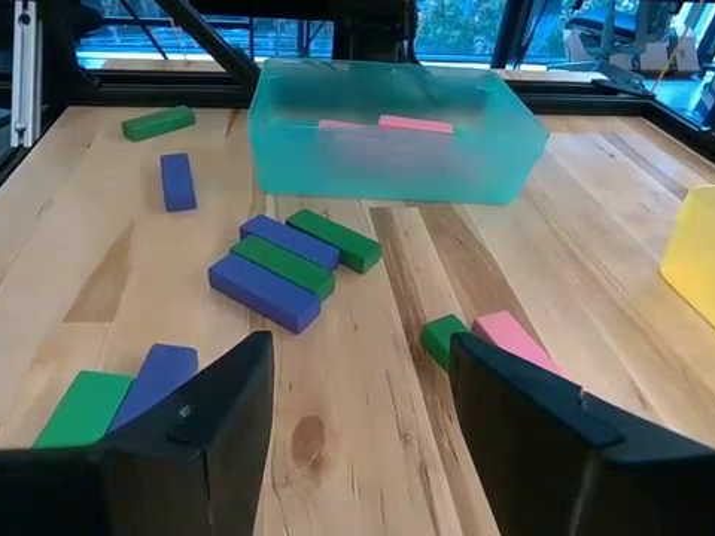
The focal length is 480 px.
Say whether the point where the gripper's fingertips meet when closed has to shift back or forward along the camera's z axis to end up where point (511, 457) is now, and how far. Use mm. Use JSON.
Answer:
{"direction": "back", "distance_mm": 28}

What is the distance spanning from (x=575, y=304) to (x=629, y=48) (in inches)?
141.91

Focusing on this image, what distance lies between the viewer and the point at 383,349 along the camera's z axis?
29.8 centimetres

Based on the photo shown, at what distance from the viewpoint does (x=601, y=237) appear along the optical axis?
0.419 m

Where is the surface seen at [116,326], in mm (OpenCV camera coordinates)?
(-148, 36, 289)

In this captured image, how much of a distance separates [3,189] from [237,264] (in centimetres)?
24.0

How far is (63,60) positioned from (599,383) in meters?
0.593

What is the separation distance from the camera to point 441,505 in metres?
0.226

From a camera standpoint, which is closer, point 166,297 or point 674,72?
point 166,297

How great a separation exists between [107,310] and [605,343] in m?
0.320

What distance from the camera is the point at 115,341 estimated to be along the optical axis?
0.919 ft

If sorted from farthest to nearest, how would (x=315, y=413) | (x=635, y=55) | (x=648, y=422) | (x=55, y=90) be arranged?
(x=635, y=55) > (x=55, y=90) > (x=315, y=413) > (x=648, y=422)

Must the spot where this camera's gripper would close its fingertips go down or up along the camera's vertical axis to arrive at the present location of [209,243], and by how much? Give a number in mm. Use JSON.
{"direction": "up", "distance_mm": 37}

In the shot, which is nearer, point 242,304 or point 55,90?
point 242,304

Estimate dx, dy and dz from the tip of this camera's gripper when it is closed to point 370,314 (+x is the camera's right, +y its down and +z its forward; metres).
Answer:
(0.004, 0.012, 0.211)

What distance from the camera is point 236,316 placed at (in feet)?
1.006

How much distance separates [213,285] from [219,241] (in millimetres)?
56

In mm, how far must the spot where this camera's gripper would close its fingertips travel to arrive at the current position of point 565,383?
41

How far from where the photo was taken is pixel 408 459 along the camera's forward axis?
0.242 m

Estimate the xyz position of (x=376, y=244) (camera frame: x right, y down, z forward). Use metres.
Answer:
(0.013, -0.017, 0.356)

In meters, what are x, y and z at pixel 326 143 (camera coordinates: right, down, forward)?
(-0.025, -0.100, 0.391)

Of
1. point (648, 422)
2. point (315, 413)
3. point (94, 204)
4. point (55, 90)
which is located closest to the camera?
point (648, 422)

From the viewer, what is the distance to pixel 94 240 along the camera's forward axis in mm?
353

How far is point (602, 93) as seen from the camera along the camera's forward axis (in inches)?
27.18

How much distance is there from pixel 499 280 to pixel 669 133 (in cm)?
42.6

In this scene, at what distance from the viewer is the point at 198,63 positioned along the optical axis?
64.2cm

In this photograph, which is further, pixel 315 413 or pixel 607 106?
pixel 607 106
